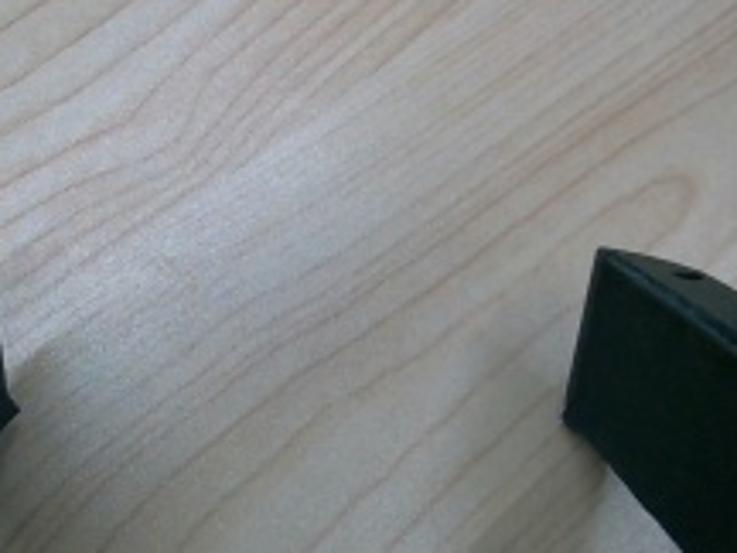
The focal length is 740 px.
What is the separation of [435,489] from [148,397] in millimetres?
43

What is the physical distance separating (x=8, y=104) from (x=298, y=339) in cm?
6.5

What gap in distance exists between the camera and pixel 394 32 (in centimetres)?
14.1

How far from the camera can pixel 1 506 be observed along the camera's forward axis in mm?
93

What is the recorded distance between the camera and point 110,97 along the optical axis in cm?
12.5

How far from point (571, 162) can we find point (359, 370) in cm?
5.4

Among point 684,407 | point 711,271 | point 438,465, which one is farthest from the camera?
point 711,271

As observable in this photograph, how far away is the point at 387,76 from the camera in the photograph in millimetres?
136

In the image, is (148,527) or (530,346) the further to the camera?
(530,346)

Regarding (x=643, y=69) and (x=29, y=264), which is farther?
(x=643, y=69)

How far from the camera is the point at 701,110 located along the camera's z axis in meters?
0.144

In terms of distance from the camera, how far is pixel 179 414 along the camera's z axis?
0.338 ft

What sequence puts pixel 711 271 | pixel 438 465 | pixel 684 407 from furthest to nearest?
pixel 711 271
pixel 438 465
pixel 684 407

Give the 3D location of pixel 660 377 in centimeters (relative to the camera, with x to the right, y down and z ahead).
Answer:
(3.0, 1.1, 8.4)

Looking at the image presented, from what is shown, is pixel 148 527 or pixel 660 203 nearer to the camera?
pixel 148 527

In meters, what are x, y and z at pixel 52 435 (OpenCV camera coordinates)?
(-0.045, 0.022, 0.098)

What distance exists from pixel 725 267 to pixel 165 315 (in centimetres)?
9.0

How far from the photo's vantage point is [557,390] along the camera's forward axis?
0.115 m

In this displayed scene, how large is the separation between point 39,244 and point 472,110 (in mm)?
77

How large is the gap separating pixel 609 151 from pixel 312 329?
62 mm

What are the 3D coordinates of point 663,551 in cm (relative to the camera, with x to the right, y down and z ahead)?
(4.0, 3.8, 10.8)

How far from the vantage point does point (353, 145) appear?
0.421ft

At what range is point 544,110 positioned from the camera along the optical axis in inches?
5.44
